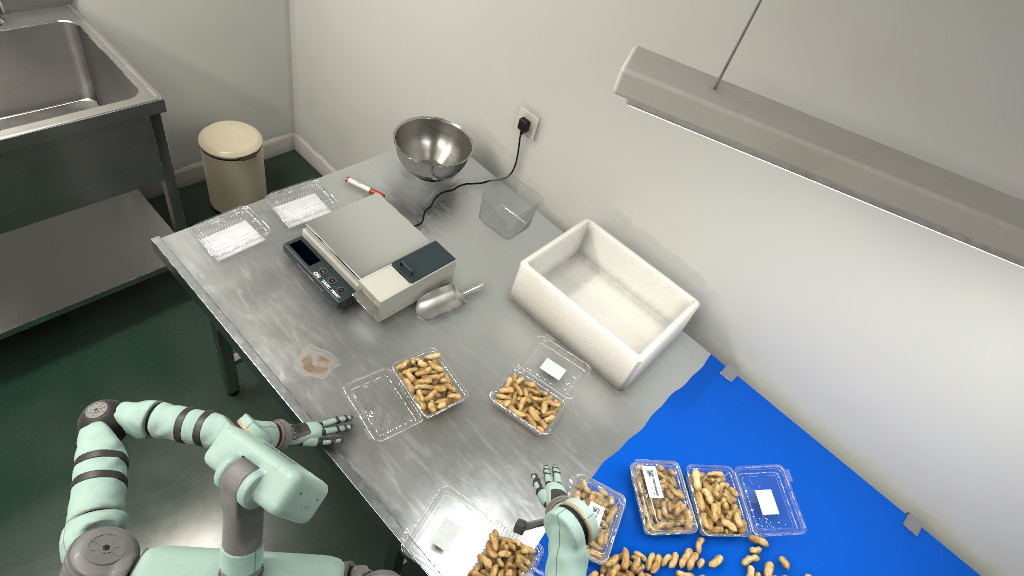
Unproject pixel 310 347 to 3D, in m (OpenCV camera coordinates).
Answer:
(-0.498, 0.147, 1.536)

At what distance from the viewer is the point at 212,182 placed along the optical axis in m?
2.67

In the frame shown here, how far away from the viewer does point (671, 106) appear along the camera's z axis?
780 mm

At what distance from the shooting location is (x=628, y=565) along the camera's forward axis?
132.6 cm

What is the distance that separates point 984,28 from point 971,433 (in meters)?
0.90

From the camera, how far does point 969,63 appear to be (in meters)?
1.16

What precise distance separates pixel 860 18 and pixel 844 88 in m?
0.14

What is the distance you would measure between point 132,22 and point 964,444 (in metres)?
2.91

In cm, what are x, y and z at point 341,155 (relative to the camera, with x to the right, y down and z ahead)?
(-80.5, -62.5, 293.0)

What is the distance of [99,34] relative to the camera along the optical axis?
200.4 centimetres

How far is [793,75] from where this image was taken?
1378mm

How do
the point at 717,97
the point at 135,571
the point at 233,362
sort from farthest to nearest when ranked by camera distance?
1. the point at 233,362
2. the point at 135,571
3. the point at 717,97

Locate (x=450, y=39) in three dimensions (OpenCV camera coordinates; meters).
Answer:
(-0.206, -0.832, 2.079)

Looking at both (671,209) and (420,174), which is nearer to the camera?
(671,209)

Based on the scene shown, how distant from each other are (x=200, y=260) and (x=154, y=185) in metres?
1.41

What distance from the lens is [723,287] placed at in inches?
69.16

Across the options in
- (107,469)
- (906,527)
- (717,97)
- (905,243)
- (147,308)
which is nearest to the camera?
(717,97)

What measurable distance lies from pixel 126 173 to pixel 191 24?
0.82 meters

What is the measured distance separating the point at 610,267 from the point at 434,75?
96.4cm

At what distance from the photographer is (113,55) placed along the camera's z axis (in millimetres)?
1953

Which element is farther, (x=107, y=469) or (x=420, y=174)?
(x=420, y=174)

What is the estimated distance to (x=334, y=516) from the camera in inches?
81.20

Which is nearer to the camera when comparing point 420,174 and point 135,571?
point 135,571
